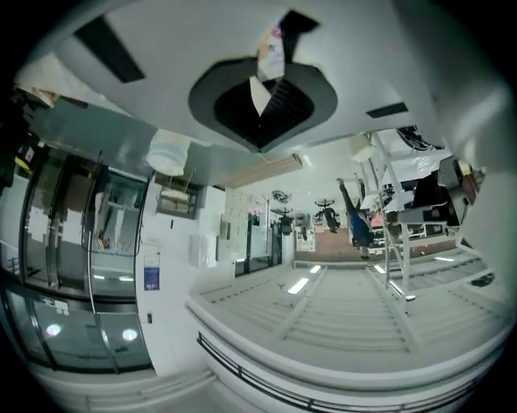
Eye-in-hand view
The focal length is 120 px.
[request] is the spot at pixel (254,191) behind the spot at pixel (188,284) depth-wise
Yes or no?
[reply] yes
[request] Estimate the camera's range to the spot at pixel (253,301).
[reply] Around 2.47 meters.
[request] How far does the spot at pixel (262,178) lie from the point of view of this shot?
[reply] Looks like 2.34 meters.
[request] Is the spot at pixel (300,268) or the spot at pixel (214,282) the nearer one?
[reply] Pretty sure it's the spot at pixel (214,282).
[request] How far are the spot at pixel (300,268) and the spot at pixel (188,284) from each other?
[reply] Around 4.84 meters, point to point.
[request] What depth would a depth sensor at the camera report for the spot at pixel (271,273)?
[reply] It's 4.30 meters away.
